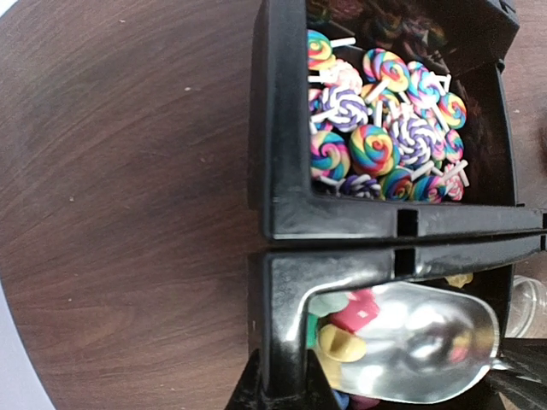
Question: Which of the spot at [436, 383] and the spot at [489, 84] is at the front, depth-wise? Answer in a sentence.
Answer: The spot at [436, 383] is nearer.

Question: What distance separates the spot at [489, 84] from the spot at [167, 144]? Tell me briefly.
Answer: Somewhere around 22.3 cm.

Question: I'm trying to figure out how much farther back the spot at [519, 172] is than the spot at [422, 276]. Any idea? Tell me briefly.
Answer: 10.8 cm more distance.

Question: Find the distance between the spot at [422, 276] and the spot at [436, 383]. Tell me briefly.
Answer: Straight line: 8.0 cm.

